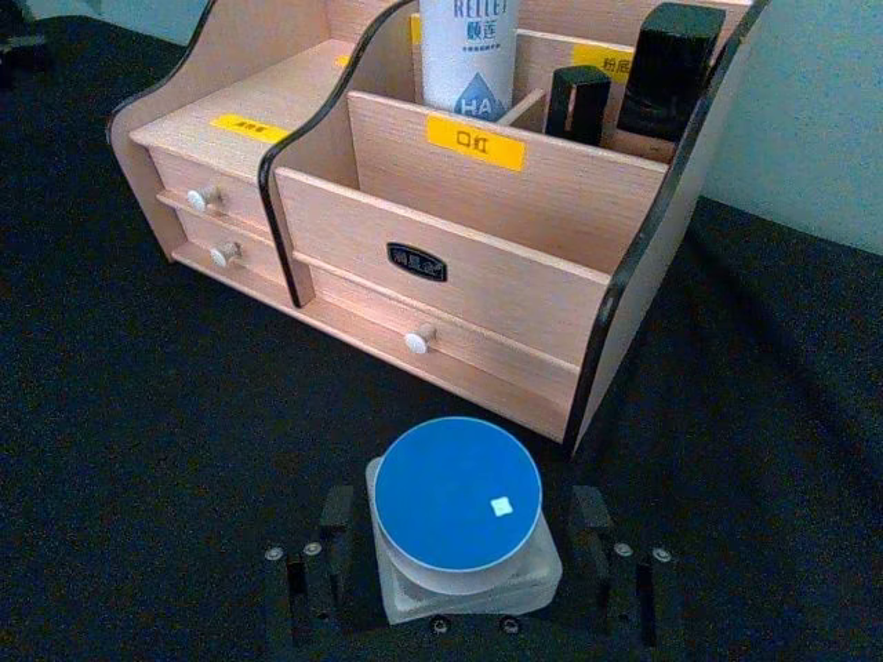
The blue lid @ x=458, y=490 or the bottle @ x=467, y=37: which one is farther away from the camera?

bottle

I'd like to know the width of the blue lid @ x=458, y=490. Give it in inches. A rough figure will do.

2

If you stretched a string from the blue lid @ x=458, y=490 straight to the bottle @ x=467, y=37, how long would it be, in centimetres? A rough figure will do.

19

